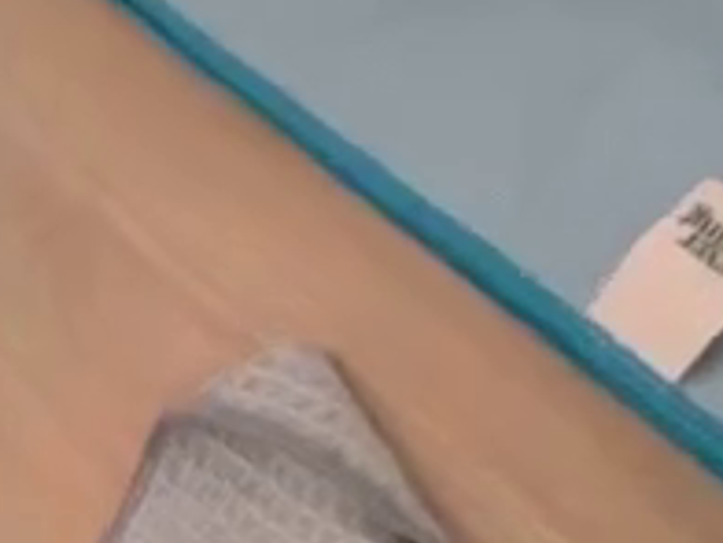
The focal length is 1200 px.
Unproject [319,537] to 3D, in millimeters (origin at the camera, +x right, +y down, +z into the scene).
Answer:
(-9, 56, 253)

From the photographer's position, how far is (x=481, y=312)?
26.8cm

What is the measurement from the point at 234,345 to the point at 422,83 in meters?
0.08

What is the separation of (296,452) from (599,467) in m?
0.06

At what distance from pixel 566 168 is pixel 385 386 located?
0.06 metres

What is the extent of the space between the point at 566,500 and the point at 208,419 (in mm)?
82

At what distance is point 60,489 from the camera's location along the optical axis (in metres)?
0.32

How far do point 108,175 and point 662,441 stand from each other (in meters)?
0.17

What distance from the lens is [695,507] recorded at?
0.23 metres

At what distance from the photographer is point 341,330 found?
0.29 metres

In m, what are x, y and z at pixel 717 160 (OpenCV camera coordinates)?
(0.066, -0.020, 0.250)

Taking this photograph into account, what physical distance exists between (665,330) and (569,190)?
3.7 cm

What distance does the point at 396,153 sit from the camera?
0.29 meters

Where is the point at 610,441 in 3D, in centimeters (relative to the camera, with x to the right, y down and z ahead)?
(4.8, 3.4, 24.7)

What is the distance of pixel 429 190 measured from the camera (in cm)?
28.1

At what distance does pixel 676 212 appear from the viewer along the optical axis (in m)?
0.25

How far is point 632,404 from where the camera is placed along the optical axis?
0.803ft

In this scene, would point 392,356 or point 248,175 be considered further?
point 248,175

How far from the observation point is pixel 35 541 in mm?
322
